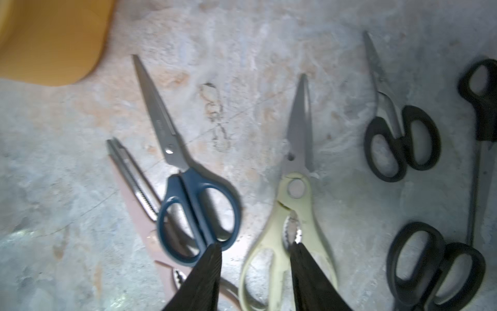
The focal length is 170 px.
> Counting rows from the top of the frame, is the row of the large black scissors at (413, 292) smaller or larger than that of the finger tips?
larger
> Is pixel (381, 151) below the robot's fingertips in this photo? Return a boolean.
false
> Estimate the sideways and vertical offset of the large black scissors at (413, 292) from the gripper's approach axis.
right by 135 mm and down by 76 mm
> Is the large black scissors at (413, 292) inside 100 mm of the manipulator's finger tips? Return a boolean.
false
